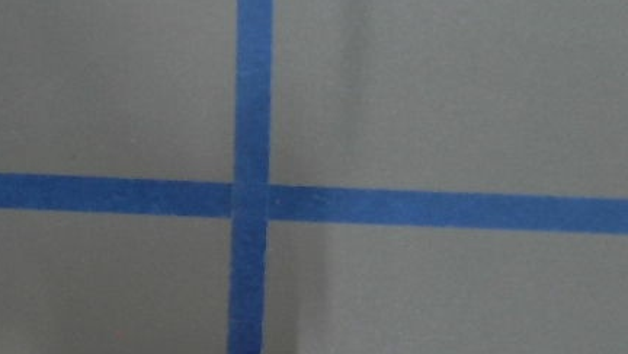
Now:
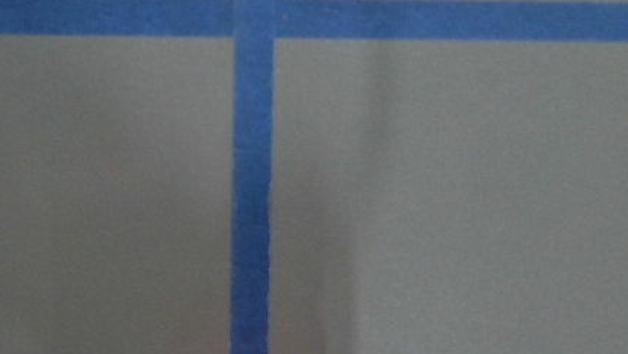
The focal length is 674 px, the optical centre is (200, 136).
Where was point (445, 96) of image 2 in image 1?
[420, 278]
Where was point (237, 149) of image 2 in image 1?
[231, 319]
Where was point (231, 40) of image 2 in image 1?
[229, 221]
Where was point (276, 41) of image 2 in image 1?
[270, 223]
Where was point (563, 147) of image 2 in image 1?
[527, 327]
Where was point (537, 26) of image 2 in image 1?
[505, 217]
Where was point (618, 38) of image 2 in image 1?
[579, 230]
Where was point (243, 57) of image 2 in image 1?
[239, 237]
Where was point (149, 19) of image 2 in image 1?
[155, 200]
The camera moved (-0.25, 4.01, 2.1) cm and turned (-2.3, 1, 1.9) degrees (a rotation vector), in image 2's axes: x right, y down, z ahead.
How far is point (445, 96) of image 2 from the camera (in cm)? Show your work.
Same point in image 1: (420, 278)
Lens distortion: small
Corrected for the turn = (420, 278) rotated by (2.3, -1, -1.9) degrees = (410, 242)
Disparity in y = 242 - 96 = 146 px
Pixels from centre = 242 - 136 = 106 px
Depth = (focal length · move down - pixels from centre · move ahead) / disparity = (674 · 4.01 - 106 · 2.1) / 146 = (2702.74 - 222.6) / 146 = 2480.14 / 146 = 17.0 cm
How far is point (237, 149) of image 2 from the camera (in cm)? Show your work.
Same point in image 1: (231, 319)
Lens distortion: small
Corrected for the turn = (231, 319) rotated by (2.3, -1, -1.9) degrees = (225, 289)
Disparity in y = 289 - 149 = 140 px
Pixels from centre = 289 - 136 = 153 px
Depth = (focal length · move down - pixels from centre · move ahead) / disparity = (674 · 4.01 - 153 · 2.1) / 140 = (2702.74 - 321.3) / 140 = 2381.44 / 140 = 17.0 cm
